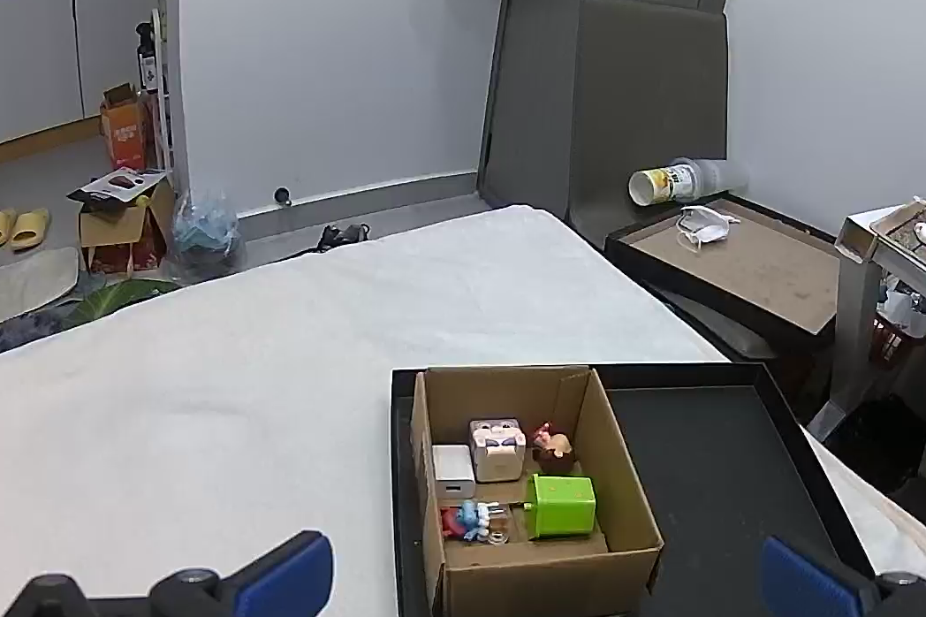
<question>Point to the mask, then give the depth in centimeters. Answer 'null' if you can't see it.</question>
<answer>(702, 227), 109.6 centimeters</answer>
<question>Do you have the black tray in sight? Return a boolean.</question>
<answer>True</answer>
<question>From this vantage point, how far off is the white bedsheet seen at (159, 410)? Answer 'null' if you can't see it.</question>
<answer>Roughly 59.3 centimeters.</answer>
